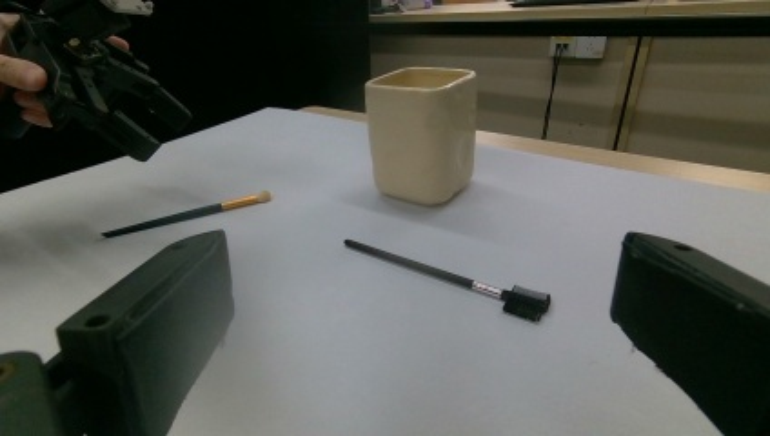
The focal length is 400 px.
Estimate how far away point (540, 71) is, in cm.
140.8
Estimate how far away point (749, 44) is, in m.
1.091
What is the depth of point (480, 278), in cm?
27.9
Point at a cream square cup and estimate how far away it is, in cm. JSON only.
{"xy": [420, 99], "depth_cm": 31.4}
